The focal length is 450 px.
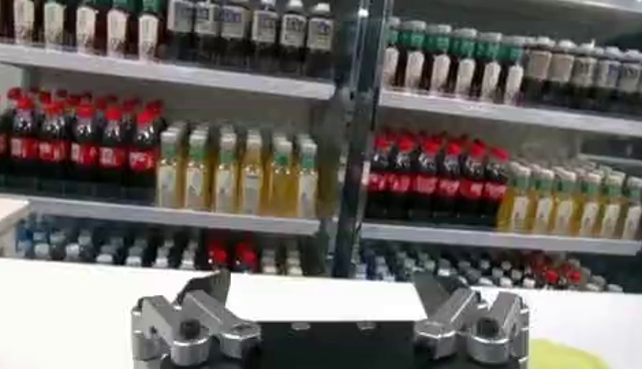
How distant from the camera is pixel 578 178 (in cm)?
136.3

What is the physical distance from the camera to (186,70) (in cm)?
108.1

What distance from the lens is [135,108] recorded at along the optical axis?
1.203m

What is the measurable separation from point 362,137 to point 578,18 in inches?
33.77

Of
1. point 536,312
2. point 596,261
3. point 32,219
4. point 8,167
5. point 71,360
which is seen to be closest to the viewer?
point 71,360

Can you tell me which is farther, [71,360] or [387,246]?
[387,246]

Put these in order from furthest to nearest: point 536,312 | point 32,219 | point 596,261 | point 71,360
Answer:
point 596,261
point 32,219
point 536,312
point 71,360

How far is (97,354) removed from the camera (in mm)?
438

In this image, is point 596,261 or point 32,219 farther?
point 596,261

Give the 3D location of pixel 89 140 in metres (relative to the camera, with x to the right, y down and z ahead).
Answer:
(-0.575, -0.110, 1.084)

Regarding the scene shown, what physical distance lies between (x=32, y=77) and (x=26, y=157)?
0.385m

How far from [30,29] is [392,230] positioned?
3.444 ft

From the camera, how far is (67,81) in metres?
1.330

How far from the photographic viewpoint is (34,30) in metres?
1.060

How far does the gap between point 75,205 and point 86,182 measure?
0.068m

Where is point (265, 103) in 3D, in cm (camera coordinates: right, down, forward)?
(-17.9, -26.2, 143.8)

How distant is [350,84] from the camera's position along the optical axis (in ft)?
3.501

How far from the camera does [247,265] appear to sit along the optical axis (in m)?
1.200

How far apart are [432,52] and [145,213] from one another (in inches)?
34.34

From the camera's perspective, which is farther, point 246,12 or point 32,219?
point 32,219

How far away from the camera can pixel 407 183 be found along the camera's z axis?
125.5cm

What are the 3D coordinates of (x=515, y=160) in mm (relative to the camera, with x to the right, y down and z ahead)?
(600, -75, 1422)

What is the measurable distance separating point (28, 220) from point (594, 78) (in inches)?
67.04
